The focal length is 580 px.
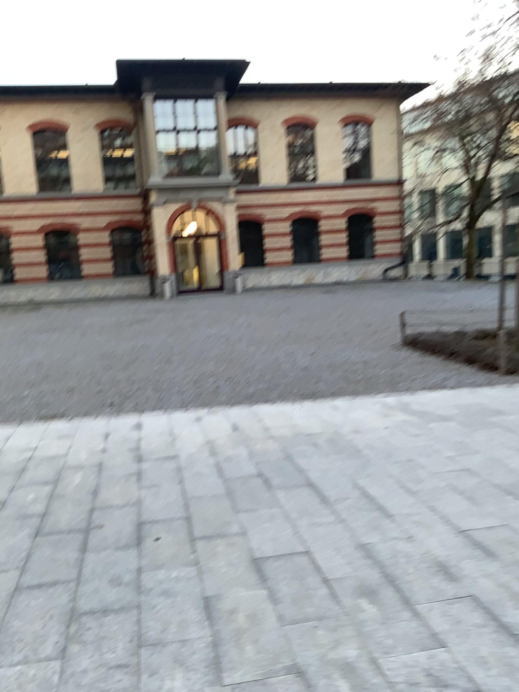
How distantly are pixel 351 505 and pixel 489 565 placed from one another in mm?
940

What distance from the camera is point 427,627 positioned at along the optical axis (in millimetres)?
2385

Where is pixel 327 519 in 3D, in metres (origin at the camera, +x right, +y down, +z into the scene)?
(0.41, 1.07, 3.41)

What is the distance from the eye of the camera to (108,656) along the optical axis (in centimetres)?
226

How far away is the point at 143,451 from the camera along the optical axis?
4.75 metres

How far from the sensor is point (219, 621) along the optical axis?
247 centimetres

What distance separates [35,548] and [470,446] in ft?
10.9

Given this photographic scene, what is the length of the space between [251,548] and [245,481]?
0.98 meters

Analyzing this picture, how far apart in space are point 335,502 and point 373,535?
0.48 metres

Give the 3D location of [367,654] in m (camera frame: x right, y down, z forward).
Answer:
(0.42, 1.23, 2.24)

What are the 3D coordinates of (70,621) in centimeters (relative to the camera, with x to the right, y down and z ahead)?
(-81, 123, 250)

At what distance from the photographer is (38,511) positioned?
370cm

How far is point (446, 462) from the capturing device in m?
4.31

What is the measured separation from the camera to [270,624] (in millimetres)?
2443

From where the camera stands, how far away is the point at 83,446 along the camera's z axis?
4.95m

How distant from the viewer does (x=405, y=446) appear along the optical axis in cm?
473
